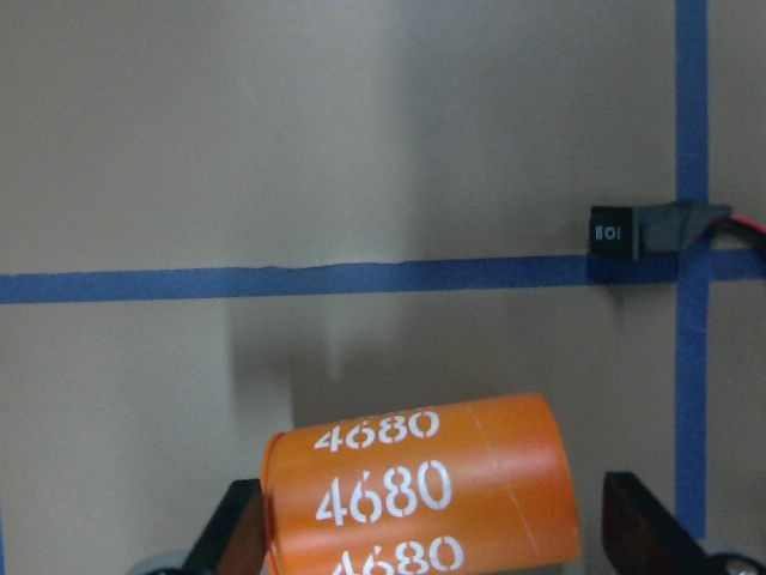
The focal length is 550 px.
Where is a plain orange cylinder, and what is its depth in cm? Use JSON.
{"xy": [459, 488], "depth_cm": 13.8}
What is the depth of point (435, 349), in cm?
18.3
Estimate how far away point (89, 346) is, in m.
0.19
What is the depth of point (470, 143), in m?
0.18
